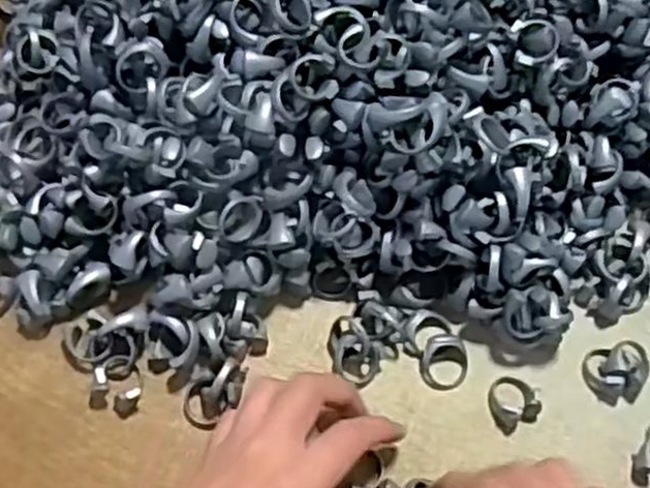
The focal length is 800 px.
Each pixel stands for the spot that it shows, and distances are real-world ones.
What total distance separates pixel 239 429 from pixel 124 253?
98mm

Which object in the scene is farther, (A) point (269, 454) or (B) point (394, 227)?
(B) point (394, 227)

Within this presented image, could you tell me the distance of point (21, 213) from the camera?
1.243 feet

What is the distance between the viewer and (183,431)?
0.371 metres

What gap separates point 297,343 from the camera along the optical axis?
393 mm

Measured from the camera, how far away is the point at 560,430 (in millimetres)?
383

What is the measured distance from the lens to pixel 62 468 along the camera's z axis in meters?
0.360

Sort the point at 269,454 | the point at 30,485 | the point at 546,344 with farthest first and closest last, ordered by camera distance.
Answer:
the point at 546,344
the point at 30,485
the point at 269,454

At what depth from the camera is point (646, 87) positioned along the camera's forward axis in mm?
406

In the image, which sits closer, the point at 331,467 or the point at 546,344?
the point at 331,467

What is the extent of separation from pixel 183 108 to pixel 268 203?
0.191 feet

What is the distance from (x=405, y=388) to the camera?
387mm

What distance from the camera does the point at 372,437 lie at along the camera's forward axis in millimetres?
337

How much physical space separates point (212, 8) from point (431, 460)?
0.233 m

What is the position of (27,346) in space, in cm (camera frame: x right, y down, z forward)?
(-14.3, 4.9, 38.1)

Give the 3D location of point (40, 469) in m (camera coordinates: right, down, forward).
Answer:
(-0.128, 0.102, 0.359)

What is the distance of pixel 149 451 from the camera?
0.368 m

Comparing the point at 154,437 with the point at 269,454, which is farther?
the point at 154,437

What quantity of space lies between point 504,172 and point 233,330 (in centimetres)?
14.4

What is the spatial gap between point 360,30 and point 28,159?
16.9cm

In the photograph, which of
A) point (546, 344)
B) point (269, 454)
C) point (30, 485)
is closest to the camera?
point (269, 454)

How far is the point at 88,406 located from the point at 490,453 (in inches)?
7.42

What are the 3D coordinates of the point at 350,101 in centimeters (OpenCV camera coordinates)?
(1.2, -6.4, 36.2)
